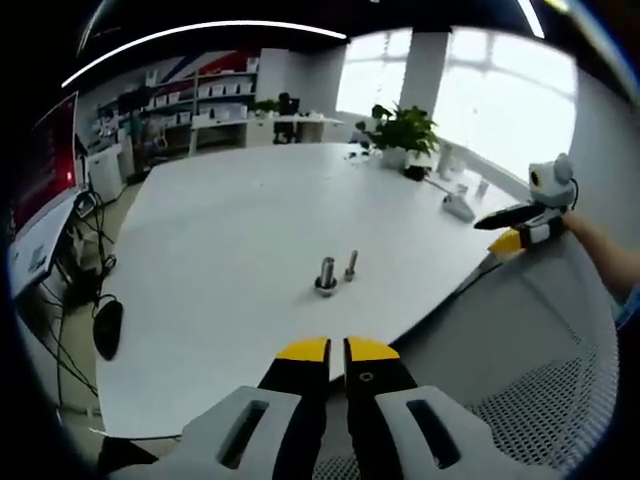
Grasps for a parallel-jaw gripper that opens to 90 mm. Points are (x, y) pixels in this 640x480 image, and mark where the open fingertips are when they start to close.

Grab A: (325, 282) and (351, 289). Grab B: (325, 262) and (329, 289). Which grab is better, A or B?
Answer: B

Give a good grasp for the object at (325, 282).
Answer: [[315, 274], [337, 277]]

